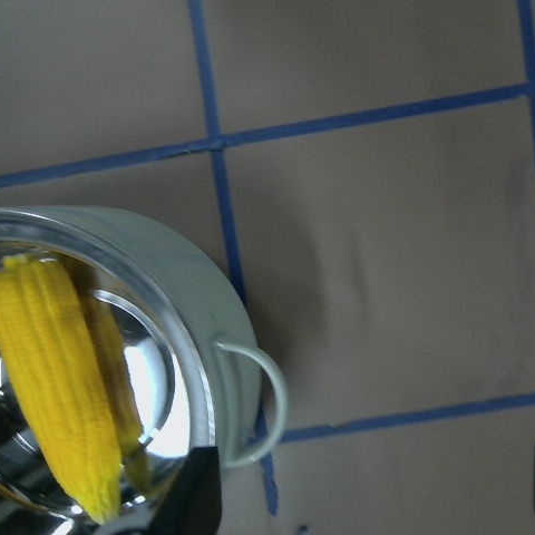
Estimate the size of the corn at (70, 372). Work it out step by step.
Real size ≈ 16.5 cm
Opposite edges: (25, 255), (120, 499)
Size in pixels = √((120 - 25)² + (499 - 255)²) = 262 px
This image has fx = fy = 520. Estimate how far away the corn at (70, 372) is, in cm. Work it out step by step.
Depth = focal length × real size / size in pixels = 520 × 16.5 / 262 = 32.7 cm
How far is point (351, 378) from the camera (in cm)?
40.2
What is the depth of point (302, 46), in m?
0.381
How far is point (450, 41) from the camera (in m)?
0.378
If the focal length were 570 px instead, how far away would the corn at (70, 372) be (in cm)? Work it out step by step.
Depth = focal length × real size / size in pixels = 570 × 16.5 / 262 = 35.9 cm
